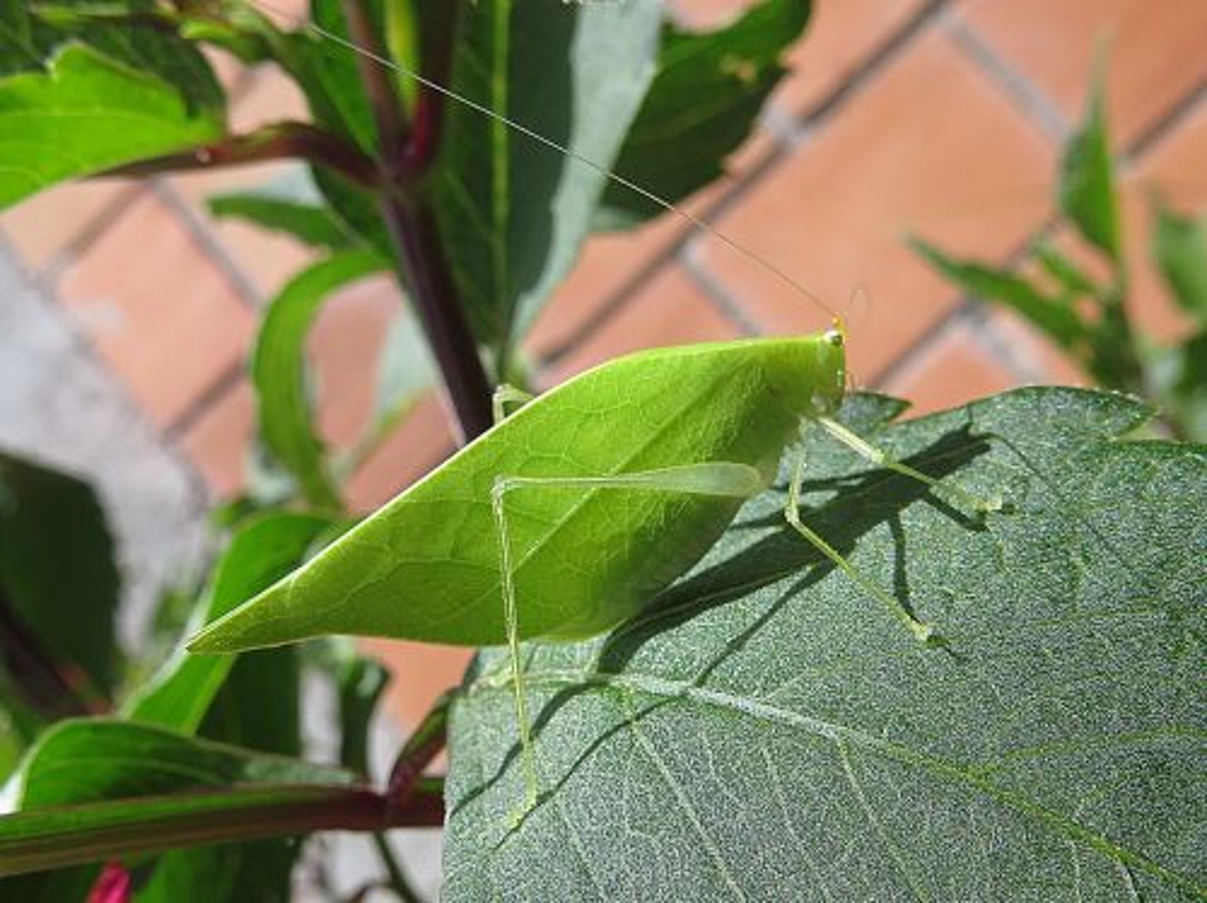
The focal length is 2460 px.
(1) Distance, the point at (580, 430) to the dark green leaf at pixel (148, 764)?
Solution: 4.2 cm
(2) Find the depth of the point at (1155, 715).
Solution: 14.6 cm
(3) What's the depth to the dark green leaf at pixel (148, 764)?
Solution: 18.6 cm
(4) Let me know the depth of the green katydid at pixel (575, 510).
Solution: 18.0 cm
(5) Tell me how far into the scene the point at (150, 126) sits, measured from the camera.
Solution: 19.7 cm
